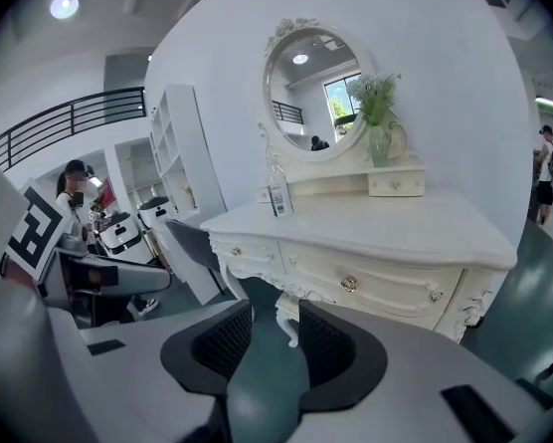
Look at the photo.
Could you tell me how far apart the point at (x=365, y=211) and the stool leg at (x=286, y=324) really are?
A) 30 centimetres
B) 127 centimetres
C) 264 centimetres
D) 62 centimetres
D)

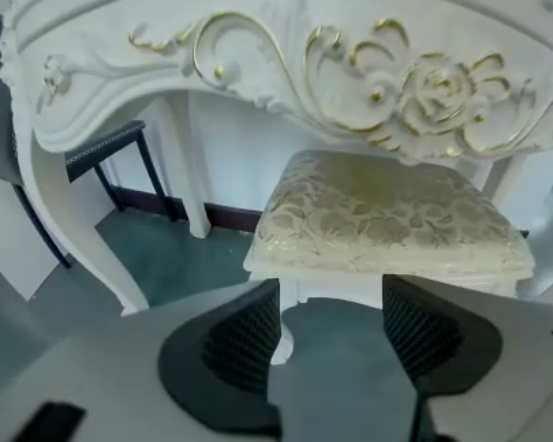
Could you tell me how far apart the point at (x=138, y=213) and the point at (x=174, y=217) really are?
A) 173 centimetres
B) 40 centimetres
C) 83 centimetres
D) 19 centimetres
D)

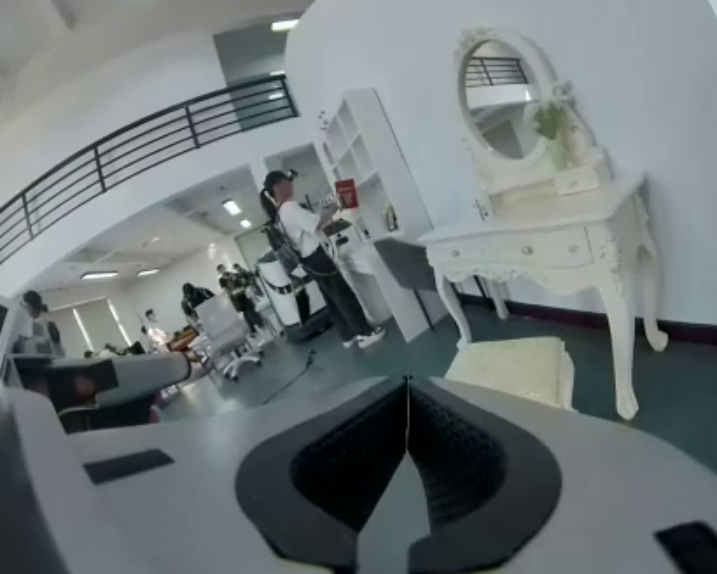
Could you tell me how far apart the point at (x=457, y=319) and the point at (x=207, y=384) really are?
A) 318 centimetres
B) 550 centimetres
A)

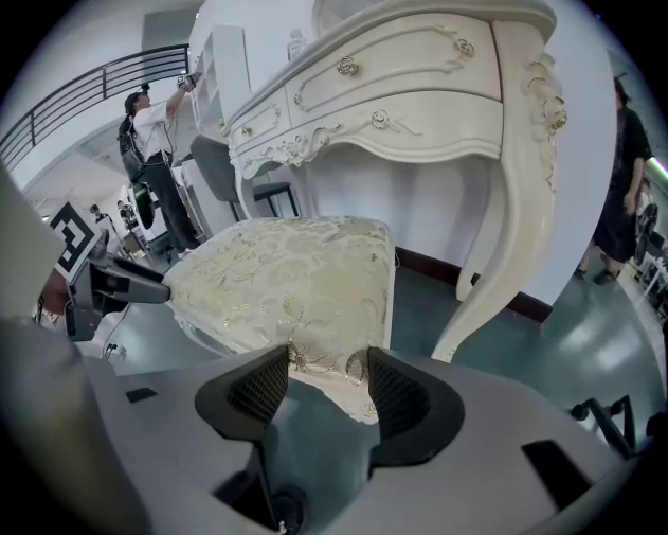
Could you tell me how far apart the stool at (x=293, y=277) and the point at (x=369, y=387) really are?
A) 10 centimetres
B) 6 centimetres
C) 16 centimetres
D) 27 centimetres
A)

